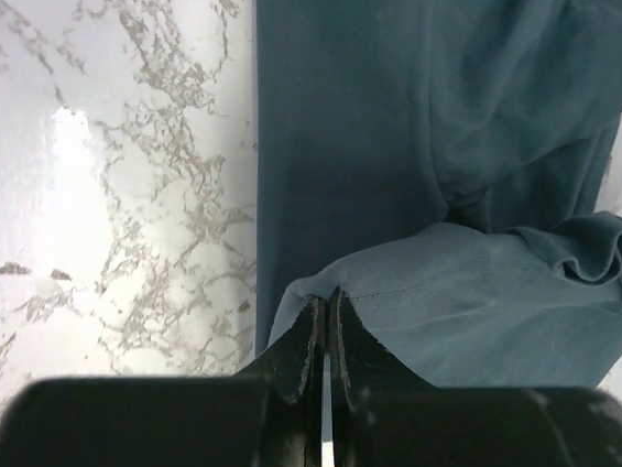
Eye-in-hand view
- How far back from the lens is the surface at (29, 408) in cm?
= 3.4
- How far back from the lens is the surface at (351, 89) in cm?
= 21.1
- How far back from the lens is the surface at (403, 6) in cm?
= 19.8
- How far back from the lens is the surface at (299, 378) in cm?
= 7.6
- How far back from the lens is the surface at (219, 223) in cm?
= 22.6
- How far back from the lens is the surface at (233, 369) in cm?
= 25.8
- Can you tell if the surface at (75, 314) is more than 10 cm away from the camera?
= yes
